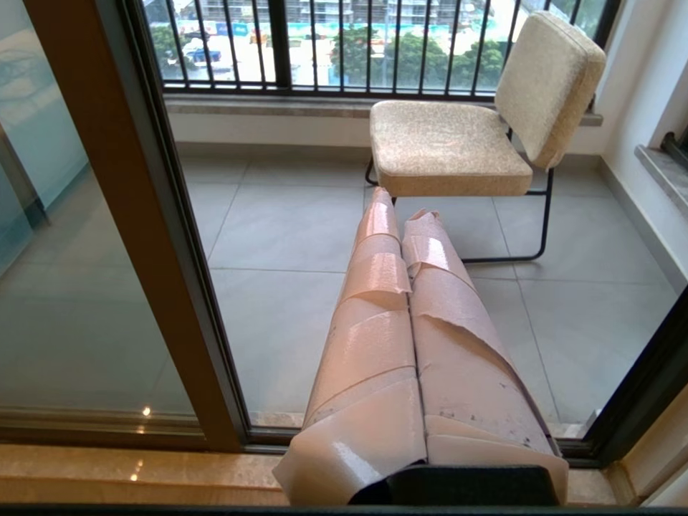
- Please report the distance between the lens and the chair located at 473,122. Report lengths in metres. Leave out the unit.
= 1.85
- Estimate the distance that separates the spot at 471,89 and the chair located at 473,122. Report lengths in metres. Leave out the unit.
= 0.45
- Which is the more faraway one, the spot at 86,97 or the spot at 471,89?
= spot at 471,89
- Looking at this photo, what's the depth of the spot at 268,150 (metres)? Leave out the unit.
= 2.28
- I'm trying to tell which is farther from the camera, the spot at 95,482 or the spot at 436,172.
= spot at 436,172
